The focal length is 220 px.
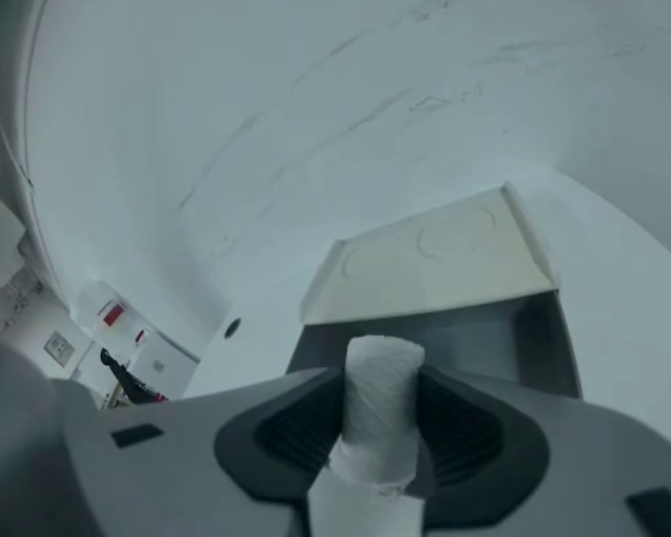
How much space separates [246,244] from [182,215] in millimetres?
181

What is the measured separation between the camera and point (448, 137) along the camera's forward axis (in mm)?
254

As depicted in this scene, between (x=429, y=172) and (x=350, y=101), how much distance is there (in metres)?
0.157

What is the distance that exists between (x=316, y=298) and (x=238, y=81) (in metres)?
0.352

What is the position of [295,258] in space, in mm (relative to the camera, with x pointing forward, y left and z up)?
(475, 86, 21)

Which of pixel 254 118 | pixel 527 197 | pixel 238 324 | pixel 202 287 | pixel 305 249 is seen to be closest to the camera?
pixel 527 197

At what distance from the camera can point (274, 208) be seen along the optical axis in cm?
40.8

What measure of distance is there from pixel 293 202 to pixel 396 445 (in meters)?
0.380

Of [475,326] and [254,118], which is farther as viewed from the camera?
[254,118]

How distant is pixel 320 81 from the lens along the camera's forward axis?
0.252 metres

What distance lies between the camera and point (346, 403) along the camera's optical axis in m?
0.100

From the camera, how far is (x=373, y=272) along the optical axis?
0.730 feet

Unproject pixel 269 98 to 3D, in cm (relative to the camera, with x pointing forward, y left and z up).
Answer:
(28.3, 11.0, 25.4)

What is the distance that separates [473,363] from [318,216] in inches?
13.16

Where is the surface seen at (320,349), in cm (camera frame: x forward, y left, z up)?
(24.6, 1.9, -9.2)

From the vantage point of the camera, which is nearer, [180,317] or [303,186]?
[303,186]

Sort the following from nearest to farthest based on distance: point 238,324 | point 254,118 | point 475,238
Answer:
point 475,238 < point 254,118 < point 238,324

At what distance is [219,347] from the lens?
0.524 m

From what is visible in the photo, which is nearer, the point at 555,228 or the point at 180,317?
the point at 555,228

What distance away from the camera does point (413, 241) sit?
214mm

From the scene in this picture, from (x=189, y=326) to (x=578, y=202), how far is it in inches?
46.47

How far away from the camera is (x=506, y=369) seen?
13.0 cm

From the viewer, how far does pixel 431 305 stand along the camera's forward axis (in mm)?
150
